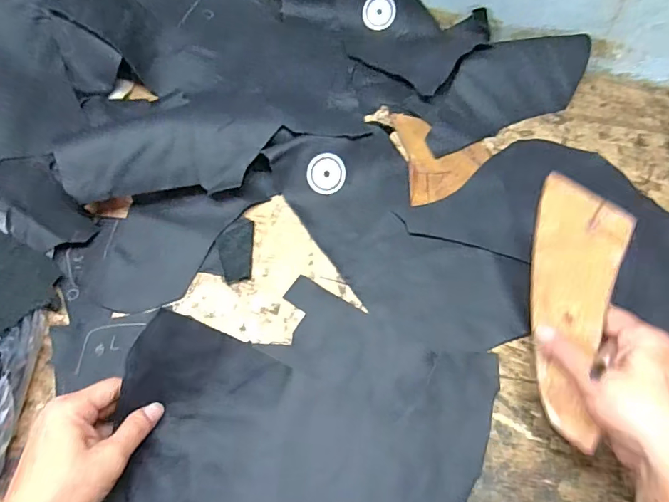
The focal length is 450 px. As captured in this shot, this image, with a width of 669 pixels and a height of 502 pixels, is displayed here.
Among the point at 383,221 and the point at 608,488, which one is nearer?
the point at 608,488

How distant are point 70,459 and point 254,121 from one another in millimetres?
325

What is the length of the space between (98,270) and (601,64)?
62.1cm

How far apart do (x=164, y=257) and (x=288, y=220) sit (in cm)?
12.4

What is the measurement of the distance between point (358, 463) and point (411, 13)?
525 millimetres

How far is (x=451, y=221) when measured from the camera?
45.5 cm

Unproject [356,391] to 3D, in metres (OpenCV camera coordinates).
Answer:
(0.018, 0.115, 0.368)

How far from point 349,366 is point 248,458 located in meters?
0.11

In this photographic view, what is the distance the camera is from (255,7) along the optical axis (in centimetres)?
57.5

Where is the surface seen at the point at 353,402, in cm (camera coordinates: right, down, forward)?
(1.5, 12.3, 36.3)

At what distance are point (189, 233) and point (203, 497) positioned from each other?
9.02 inches

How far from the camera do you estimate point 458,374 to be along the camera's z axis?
14.86 inches

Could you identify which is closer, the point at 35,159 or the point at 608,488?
the point at 608,488

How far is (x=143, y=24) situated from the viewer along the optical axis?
1.664ft

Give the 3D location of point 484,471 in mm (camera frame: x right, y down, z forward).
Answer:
(116, 170, 349)

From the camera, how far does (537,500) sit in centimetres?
34.0

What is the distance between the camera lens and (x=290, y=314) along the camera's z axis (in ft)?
1.33

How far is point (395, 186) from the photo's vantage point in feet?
1.56

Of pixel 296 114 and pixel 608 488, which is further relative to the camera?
pixel 296 114

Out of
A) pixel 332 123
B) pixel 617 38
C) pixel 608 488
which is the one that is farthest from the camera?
pixel 617 38

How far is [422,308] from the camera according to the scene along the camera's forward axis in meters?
0.41

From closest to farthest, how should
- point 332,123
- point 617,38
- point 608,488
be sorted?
point 608,488, point 332,123, point 617,38

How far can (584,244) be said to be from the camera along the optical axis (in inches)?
13.12
